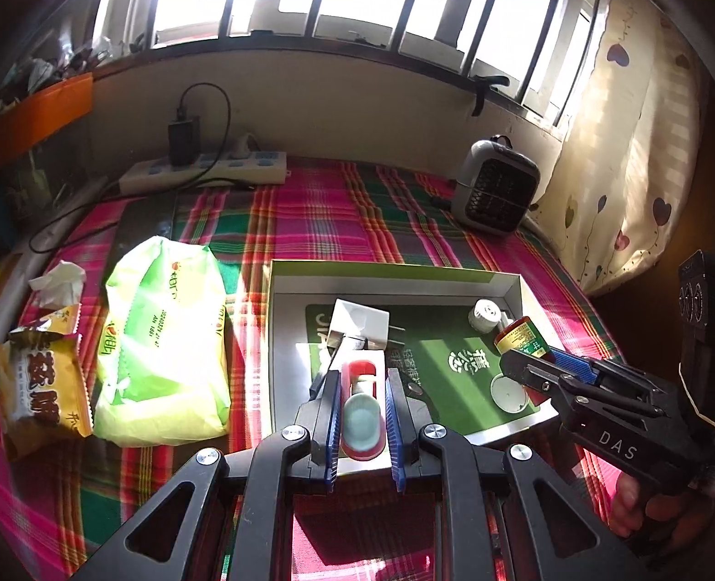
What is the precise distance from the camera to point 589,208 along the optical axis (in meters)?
0.429

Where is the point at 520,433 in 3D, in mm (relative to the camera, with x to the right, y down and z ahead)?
(105, 90, 142)

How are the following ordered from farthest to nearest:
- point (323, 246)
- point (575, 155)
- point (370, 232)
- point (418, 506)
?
point (575, 155)
point (370, 232)
point (323, 246)
point (418, 506)

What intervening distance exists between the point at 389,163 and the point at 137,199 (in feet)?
1.406

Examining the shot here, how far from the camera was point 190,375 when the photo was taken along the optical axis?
110 millimetres

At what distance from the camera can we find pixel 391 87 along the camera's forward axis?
0.381 meters

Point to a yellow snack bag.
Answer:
[39, 386]

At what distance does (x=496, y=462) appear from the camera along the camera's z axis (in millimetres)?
63

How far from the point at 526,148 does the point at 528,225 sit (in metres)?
0.193

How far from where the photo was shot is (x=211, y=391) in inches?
4.55

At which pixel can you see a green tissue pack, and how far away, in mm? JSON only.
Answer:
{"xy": [162, 341], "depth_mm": 124}

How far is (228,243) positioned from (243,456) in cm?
22.6

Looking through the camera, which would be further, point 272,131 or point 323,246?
point 272,131

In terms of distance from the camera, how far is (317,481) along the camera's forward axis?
2.43 inches

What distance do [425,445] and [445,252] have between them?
11.11 inches

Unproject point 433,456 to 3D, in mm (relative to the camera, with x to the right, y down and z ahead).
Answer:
(22, 48, 69)

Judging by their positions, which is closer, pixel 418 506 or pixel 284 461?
pixel 284 461

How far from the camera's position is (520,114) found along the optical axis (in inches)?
16.86

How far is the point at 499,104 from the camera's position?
41.3cm
